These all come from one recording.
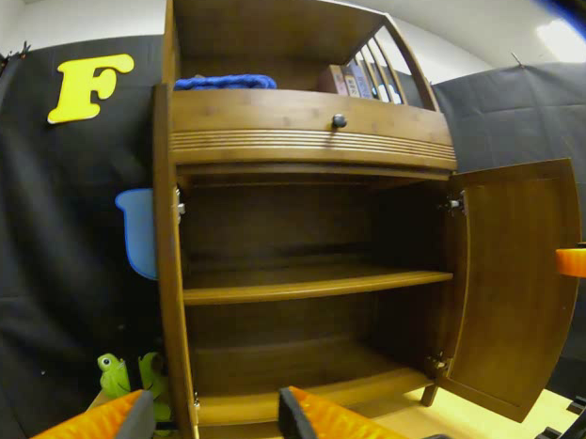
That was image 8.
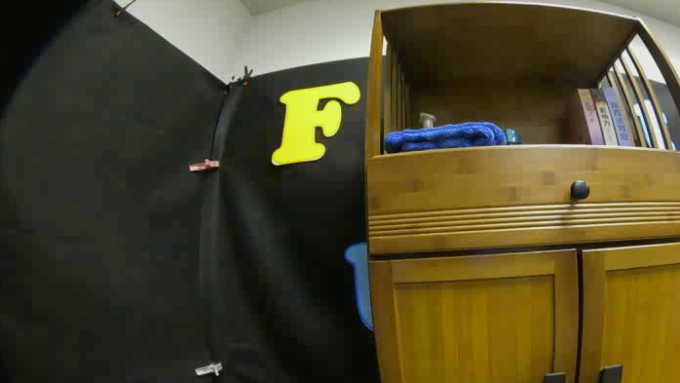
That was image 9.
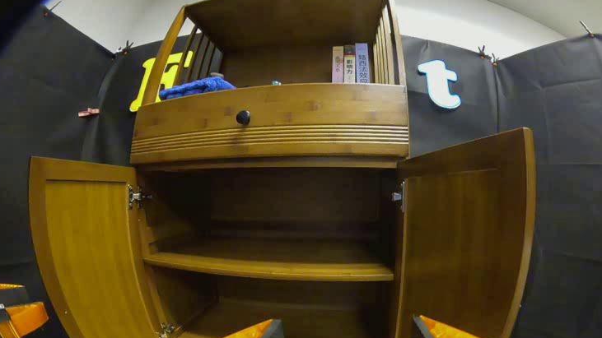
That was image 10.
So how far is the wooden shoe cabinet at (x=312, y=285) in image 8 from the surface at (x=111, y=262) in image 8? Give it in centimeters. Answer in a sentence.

The segment joining the wooden shoe cabinet at (x=312, y=285) in image 8 and the surface at (x=111, y=262) in image 8 has a length of 58.6 cm.

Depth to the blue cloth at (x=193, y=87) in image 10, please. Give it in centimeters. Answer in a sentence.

The distance between the camera and the blue cloth at (x=193, y=87) in image 10 comes out to 52.1 cm.

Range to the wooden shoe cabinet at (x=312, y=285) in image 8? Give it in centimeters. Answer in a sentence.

The depth of the wooden shoe cabinet at (x=312, y=285) in image 8 is 52.4 cm.

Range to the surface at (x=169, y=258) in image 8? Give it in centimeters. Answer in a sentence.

The surface at (x=169, y=258) in image 8 appears at a camera distance of 15.7 cm.

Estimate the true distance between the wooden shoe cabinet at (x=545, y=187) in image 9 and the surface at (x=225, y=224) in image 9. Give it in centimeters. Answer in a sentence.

The wooden shoe cabinet at (x=545, y=187) in image 9 and the surface at (x=225, y=224) in image 9 are 92.1 cm apart.

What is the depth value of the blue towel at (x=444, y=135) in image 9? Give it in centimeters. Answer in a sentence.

The estimated depth of the blue towel at (x=444, y=135) in image 9 from the camera is 45.8 cm.

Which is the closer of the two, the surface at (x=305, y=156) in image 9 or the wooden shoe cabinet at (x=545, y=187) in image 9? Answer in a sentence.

From the camera's viewpoint, the closer of the surface at (x=305, y=156) in image 9 and the wooden shoe cabinet at (x=545, y=187) in image 9 is the wooden shoe cabinet at (x=545, y=187) in image 9.

